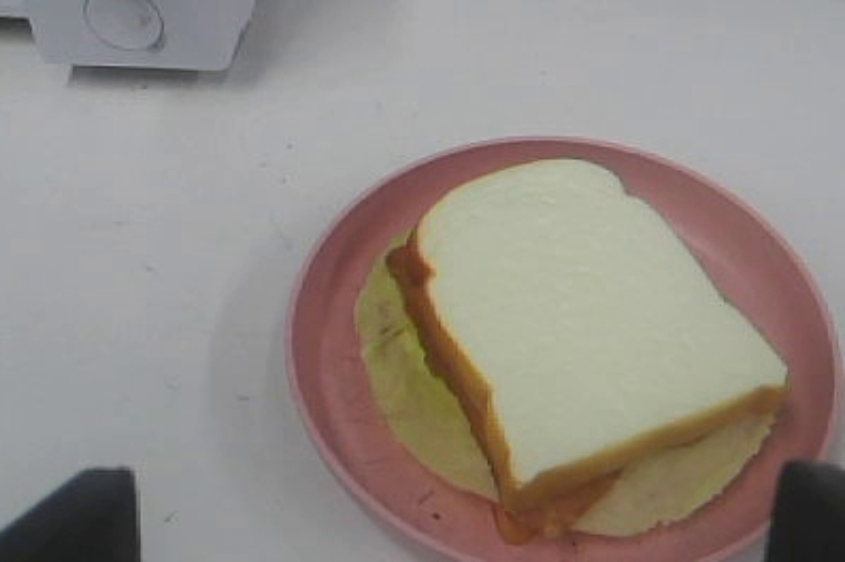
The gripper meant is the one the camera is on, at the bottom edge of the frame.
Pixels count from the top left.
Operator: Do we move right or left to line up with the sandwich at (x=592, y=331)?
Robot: Right.
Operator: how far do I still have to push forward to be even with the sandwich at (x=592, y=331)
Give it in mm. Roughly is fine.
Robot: ~241 millimetres.
